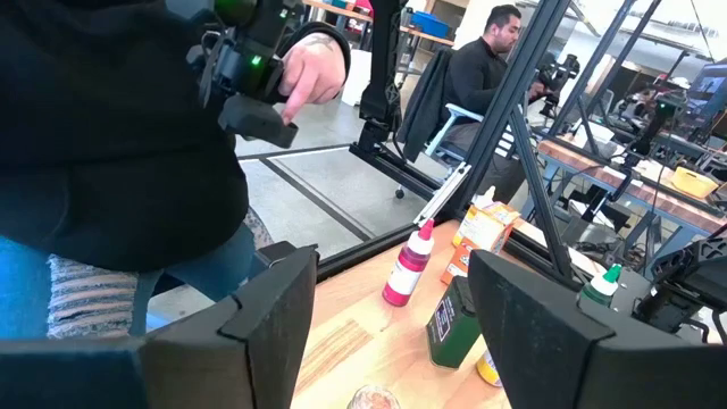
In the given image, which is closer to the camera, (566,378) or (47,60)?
(566,378)

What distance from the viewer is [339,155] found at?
10.152ft

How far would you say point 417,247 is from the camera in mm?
420

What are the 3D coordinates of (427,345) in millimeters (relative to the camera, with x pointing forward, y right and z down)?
(416, 75, 162)

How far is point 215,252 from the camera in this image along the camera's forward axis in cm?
61.4

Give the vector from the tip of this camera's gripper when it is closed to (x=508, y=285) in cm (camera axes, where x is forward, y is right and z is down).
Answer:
(-2.6, 2.3, 0.0)

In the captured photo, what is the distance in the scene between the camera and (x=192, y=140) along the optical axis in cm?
51.3

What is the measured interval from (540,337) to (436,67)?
2.31 metres

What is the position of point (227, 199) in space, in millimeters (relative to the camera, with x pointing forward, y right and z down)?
(592, -213, -5)

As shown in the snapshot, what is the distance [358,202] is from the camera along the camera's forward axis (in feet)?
8.14

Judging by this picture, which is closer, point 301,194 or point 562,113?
point 562,113

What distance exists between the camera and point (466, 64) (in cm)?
209.8

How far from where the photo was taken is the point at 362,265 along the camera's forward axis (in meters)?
0.51

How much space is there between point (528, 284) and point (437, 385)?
13.45 inches

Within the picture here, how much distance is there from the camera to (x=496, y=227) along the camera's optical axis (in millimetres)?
465

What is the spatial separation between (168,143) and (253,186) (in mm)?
1809

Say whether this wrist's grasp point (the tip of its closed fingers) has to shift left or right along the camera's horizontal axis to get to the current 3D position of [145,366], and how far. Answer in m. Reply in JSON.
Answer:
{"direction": "left", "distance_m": 0.031}

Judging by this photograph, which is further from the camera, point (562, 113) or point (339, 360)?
point (562, 113)

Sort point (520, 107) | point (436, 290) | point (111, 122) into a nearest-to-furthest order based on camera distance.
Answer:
point (111, 122) < point (436, 290) < point (520, 107)

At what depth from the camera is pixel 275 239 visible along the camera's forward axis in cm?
187.9

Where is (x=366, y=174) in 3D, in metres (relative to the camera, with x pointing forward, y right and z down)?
(2.937, 0.042, -0.221)

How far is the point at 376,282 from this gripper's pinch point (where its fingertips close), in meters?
0.39

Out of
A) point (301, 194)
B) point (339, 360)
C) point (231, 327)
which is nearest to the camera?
point (231, 327)

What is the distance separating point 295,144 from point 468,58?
148.3cm

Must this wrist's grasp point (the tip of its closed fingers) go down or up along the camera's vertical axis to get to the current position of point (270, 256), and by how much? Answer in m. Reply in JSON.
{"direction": "down", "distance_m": 0.037}

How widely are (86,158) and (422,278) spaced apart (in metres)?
0.45

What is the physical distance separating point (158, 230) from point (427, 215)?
428 millimetres
